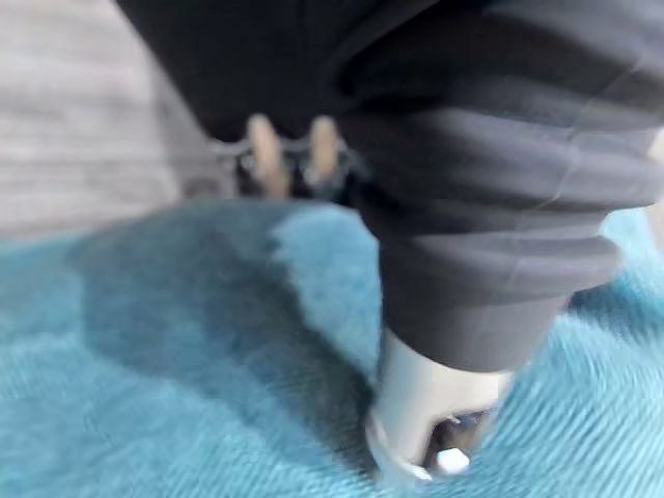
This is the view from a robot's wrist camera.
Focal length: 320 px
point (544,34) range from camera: 7 cm
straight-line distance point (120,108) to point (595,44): 68 cm
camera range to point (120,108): 55 cm
